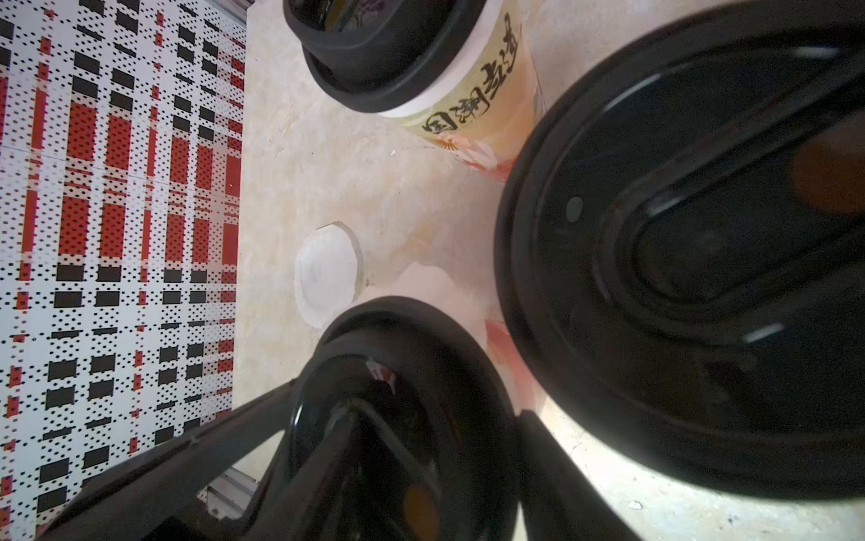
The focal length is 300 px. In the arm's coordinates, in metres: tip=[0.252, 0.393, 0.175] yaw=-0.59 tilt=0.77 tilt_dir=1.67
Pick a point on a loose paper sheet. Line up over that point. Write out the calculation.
Loose paper sheet: at (327, 272)
Spot straight below the gripper: (437, 438)
Offset right in the image ~ -0.249 m
Offset up in the image ~ 0.069 m
Image right, in the arm's axes = (cos(yaw), sin(yaw)) = (cos(-0.59), sin(-0.59)) = (0.831, -0.556)
Image up, in the arm's axes = (-sin(yaw), cos(yaw)) = (0.556, 0.831)
Move = offset right * image right + offset up * image up = -0.249 * (0.831, -0.556) + 0.069 * (0.556, 0.831) = (-0.169, 0.196) m
Target = tip + move = (0.252, 0.393) + (-0.169, 0.196) = (0.083, 0.589) m
Length of the move = sqrt((-0.169)**2 + 0.196**2) = 0.259 m
Lined up before moving (within 0.02 m)? 0.259 >= 0.02, so no
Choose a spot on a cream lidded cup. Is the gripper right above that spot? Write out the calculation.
Cream lidded cup: at (482, 107)
Spot straight below the gripper: (437, 438)
Offset right in the image ~ -0.001 m
Offset up in the image ~ 0.124 m
Image right, in the arm's axes = (cos(yaw), sin(yaw)) = (cos(-0.59), sin(-0.59)) = (0.831, -0.556)
Image up, in the arm's axes = (-sin(yaw), cos(yaw)) = (0.556, 0.831)
Move = offset right * image right + offset up * image up = -0.001 * (0.831, -0.556) + 0.124 * (0.556, 0.831) = (0.068, 0.104) m
Target = tip + move = (0.252, 0.393) + (0.068, 0.104) = (0.320, 0.497) m
Length of the move = sqrt(0.068**2 + 0.104**2) = 0.124 m
Lined up (within 0.02 m)? 0.124 >= 0.02, so no
